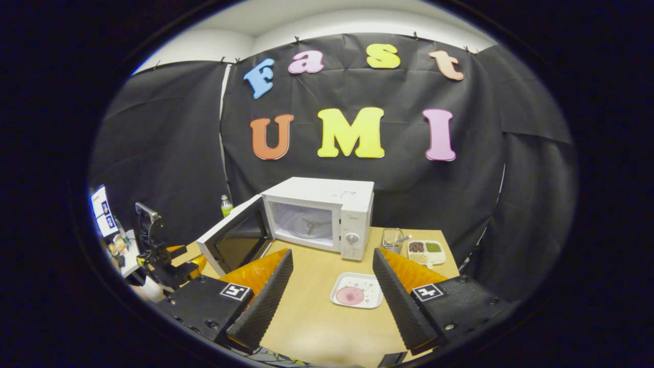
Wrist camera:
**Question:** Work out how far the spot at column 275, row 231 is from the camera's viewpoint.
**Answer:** Looks like 671 mm.

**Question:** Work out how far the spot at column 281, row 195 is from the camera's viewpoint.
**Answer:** Looks like 594 mm.

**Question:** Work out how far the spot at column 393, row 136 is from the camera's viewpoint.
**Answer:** Looks like 753 mm.

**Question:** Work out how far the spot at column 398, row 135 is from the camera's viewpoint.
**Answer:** Looks like 745 mm.

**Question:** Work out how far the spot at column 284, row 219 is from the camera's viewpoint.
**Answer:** Looks like 733 mm.

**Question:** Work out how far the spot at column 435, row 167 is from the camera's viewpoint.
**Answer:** Looks like 712 mm.

